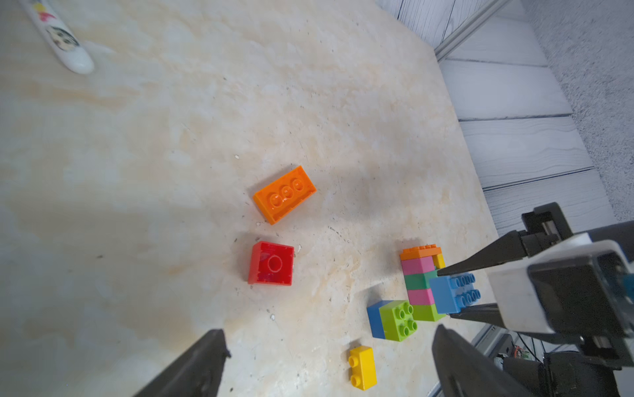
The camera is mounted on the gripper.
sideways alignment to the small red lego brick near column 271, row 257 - Left 4.4 centimeters.
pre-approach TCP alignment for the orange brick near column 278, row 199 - Left 4.4 centimeters, up 0.0 centimeters.
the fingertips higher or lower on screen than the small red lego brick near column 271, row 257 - Lower.
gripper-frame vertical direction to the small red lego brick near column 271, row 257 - Down.
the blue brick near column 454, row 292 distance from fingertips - 16.3 centimeters.
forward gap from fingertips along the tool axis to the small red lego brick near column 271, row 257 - 8.6 centimeters.
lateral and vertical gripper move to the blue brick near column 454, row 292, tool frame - Right 11.9 centimeters, down 6.7 centimeters.
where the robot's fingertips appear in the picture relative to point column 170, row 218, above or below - Below.
